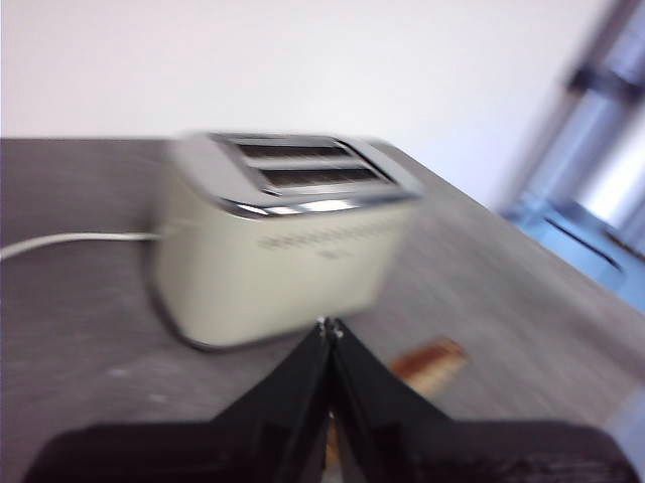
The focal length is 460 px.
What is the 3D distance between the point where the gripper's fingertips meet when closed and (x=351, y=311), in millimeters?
411

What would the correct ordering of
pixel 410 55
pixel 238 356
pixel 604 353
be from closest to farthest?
pixel 238 356
pixel 604 353
pixel 410 55

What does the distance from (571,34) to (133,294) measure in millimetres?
1527

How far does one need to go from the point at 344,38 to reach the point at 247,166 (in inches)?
25.33

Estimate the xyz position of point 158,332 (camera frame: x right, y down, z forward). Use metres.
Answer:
(-0.171, 0.090, 0.458)

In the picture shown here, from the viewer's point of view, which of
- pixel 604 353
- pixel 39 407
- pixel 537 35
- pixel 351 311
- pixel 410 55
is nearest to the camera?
pixel 39 407

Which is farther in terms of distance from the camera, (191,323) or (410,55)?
(410,55)

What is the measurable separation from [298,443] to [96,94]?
2.565 feet

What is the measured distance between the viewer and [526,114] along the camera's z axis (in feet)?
5.182

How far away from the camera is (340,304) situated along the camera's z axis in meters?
0.509

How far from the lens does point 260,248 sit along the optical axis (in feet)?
1.249

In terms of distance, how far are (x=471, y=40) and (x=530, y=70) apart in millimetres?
358

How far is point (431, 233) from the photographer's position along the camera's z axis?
0.812 m

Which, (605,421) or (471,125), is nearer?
(605,421)

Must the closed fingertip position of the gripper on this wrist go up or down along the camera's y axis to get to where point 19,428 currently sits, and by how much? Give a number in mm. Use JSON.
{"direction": "down", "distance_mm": 115}

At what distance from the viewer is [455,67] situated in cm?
119.8

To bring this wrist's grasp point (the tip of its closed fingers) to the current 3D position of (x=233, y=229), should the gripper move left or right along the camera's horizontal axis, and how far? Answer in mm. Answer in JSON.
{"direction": "left", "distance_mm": 77}

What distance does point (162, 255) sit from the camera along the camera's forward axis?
17.82 inches

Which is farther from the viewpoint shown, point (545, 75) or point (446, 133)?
point (545, 75)

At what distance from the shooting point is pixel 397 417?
0.260ft

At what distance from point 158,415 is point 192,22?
0.621m

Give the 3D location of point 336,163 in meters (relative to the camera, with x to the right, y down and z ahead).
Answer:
(0.006, -0.083, 0.482)

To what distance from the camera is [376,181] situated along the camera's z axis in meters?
0.469

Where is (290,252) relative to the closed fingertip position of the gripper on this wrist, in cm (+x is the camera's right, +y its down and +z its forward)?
(-3.5, -1.8, 26.9)

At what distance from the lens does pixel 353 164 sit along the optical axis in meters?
0.494

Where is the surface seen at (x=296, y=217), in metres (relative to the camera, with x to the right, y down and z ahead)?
(-0.028, -0.020, 0.381)

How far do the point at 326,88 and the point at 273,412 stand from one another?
0.981 metres
